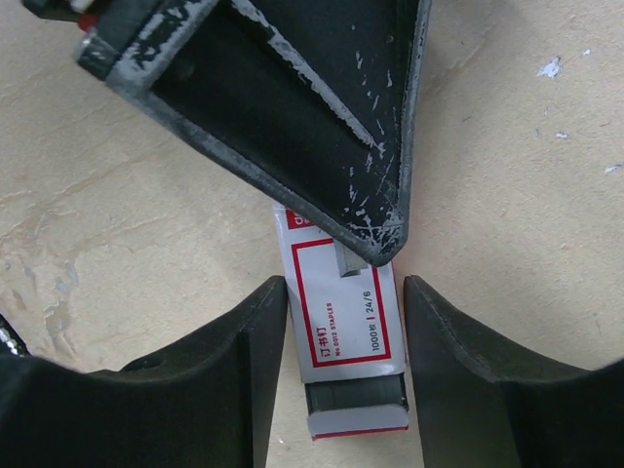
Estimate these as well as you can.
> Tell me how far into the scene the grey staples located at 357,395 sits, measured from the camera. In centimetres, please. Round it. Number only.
14
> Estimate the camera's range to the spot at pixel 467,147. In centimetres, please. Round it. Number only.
14
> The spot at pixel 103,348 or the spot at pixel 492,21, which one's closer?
spot at pixel 492,21
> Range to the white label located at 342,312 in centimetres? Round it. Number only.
14
